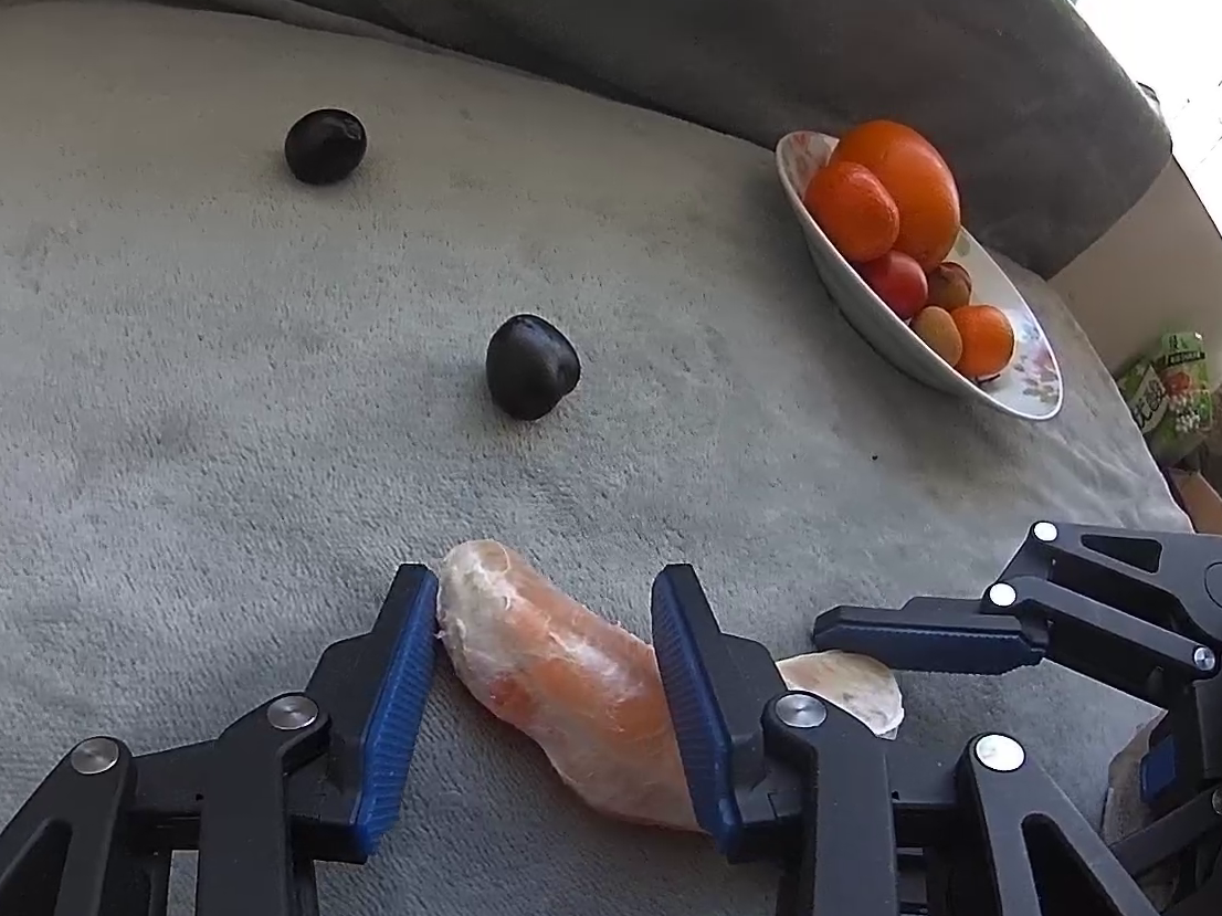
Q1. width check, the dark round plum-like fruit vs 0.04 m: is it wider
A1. No.

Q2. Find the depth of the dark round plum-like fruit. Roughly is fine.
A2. Depth: 0.16 m.

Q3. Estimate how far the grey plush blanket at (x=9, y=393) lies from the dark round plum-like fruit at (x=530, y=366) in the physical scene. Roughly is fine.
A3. Looks like 0.12 m.

